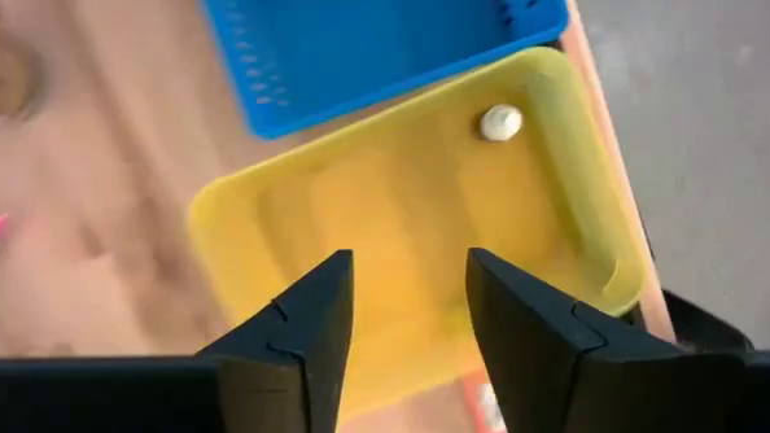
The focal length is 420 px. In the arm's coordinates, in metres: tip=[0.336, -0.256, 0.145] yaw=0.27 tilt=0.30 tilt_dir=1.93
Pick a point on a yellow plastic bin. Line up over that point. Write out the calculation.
Yellow plastic bin: at (405, 191)
Going straight down, the gripper lands at: (402, 217)
Offset right in the image ~ 0.001 m
Offset up in the image ~ 0.015 m
Image right, in the arm's axes = (cos(yaw), sin(yaw)) = (cos(0.27), sin(0.27)) = (0.964, 0.267)
Image up, in the arm's axes = (-sin(yaw), cos(yaw)) = (-0.267, 0.964)
Move = offset right * image right + offset up * image up = 0.001 * (0.964, 0.267) + 0.015 * (-0.267, 0.964) = (-0.003, 0.015) m
New position = tip + move = (0.336, -0.256) + (-0.003, 0.015) = (0.333, -0.241) m
Length of the move = sqrt((-0.003)**2 + 0.015**2) = 0.015 m
Lined up to begin with (within 0.02 m)? 0.015 < 0.02, so yes
